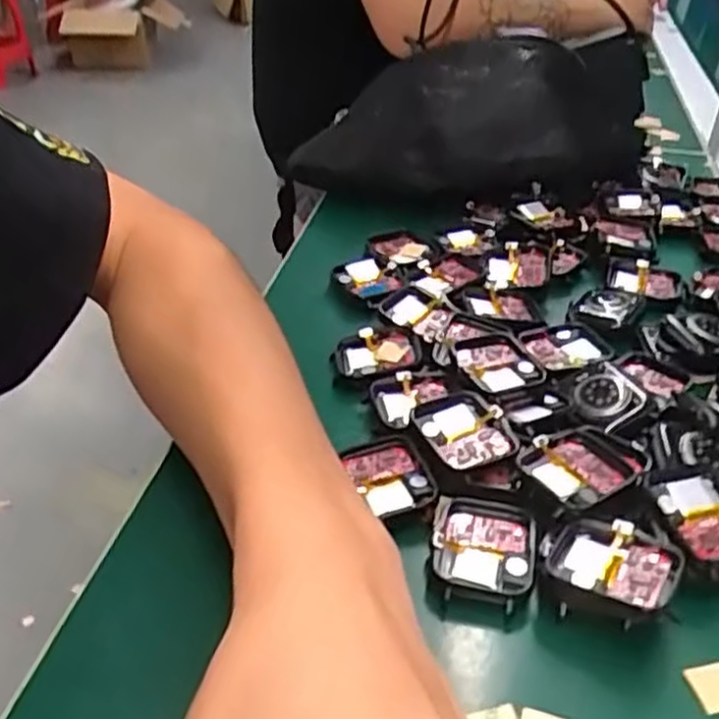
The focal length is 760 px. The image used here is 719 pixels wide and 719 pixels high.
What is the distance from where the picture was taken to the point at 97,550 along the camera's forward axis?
1.246 meters

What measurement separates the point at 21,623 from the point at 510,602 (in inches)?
41.57

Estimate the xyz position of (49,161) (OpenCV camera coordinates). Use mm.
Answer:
(-143, -91, 352)

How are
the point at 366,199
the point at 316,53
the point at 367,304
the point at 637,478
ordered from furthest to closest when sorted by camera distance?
the point at 316,53
the point at 366,199
the point at 367,304
the point at 637,478

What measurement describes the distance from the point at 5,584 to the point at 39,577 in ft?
0.163

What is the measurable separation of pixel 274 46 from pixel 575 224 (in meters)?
0.799

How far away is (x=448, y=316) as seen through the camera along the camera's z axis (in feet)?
1.354

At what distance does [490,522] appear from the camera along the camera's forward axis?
0.298 metres

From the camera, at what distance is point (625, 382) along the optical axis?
13.94 inches

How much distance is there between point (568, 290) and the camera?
0.451 metres

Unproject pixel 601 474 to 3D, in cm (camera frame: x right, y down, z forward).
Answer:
(9.7, 4.6, 30.7)

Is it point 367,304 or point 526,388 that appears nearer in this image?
point 526,388

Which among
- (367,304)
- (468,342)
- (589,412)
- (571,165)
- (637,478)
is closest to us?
(637,478)

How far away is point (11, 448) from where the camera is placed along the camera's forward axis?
56.80 inches

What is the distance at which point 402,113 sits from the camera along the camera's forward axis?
63.7 cm

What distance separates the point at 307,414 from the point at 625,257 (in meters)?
0.259

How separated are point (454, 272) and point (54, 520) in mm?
1053

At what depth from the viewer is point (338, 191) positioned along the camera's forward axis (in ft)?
1.834

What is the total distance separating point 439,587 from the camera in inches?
10.83

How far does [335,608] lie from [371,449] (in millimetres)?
126

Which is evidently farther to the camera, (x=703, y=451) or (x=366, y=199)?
(x=366, y=199)

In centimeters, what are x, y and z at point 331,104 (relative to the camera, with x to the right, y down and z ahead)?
(-4.0, -36.2, 108.2)
